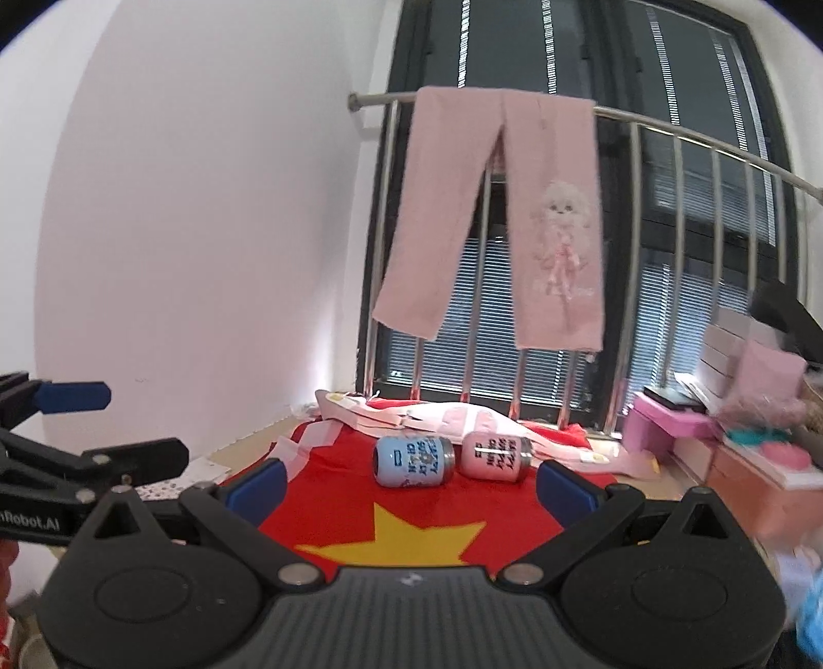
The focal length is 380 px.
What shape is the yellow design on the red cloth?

It looks like a star with pointed arms.

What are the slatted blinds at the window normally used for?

Blocking light and giving privacy

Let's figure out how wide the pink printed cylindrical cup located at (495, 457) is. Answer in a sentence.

It measures about 8.0 cm.

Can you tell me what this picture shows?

A robot gripper faces two printed cylinders, one blue and one pink, lying on a red cloth with a yellow design, with pink trousers hanging on a metal railing by a window behind them.

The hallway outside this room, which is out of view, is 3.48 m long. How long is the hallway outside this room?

3.48 m

